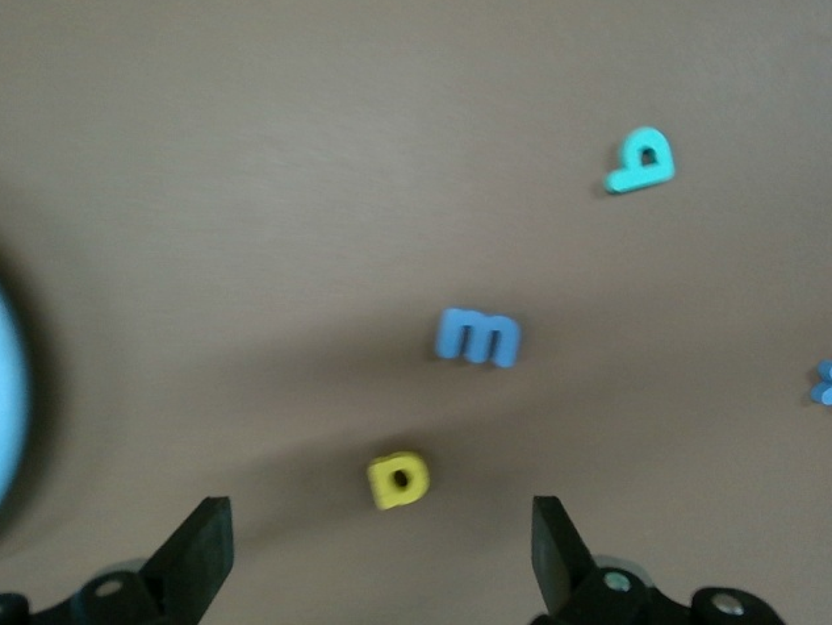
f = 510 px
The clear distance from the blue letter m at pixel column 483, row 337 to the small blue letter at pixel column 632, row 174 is 7.5 cm.
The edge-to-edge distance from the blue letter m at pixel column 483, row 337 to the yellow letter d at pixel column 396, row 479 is 4.8 cm.
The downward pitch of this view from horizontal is 83 degrees.
